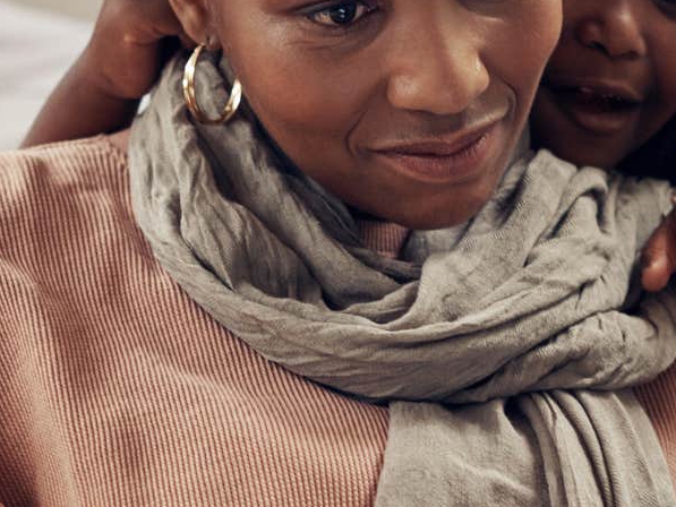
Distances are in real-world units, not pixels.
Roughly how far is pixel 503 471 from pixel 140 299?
21 centimetres

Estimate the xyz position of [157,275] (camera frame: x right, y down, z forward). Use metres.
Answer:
(-0.09, 0.01, 0.99)

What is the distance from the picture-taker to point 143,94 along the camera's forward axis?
1117 millimetres

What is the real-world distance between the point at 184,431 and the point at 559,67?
1.03ft

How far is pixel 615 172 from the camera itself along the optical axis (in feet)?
3.66

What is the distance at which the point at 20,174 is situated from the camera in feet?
3.32

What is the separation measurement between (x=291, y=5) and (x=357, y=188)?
116 mm

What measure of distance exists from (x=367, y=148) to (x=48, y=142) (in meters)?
0.28

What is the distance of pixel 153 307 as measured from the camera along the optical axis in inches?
38.6

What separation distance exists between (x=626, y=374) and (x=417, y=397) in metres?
0.12

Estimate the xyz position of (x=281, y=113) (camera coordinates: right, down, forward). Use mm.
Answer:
(-28, -71, 954)

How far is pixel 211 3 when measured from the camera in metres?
0.98

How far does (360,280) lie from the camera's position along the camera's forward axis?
38.6 inches

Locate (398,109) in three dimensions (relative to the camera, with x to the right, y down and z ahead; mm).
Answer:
(30, -72, 935)

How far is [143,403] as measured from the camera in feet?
3.11

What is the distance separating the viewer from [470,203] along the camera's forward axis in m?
0.99

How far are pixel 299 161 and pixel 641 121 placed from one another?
0.24m

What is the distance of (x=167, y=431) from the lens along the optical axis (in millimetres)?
941
